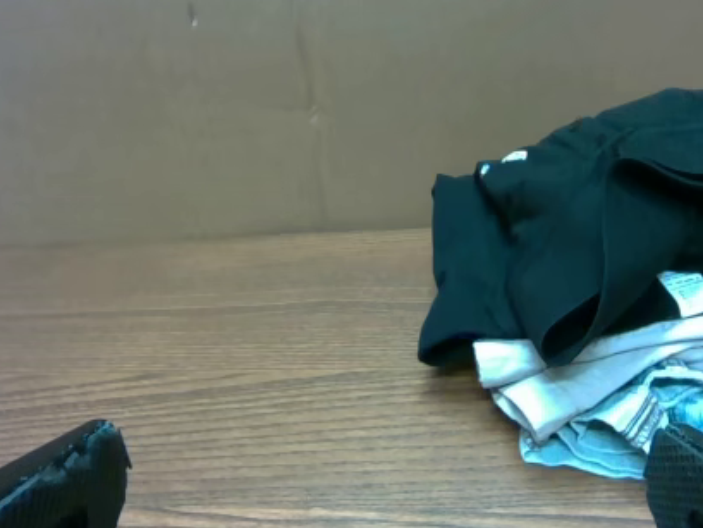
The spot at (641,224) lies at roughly 281 mm from the camera.
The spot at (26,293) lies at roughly 588 mm from the camera.
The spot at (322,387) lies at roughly 401 mm from the camera.
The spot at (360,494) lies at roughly 315 mm from the camera.
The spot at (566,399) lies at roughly 296 mm from the camera.
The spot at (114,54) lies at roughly 569 mm from the camera.
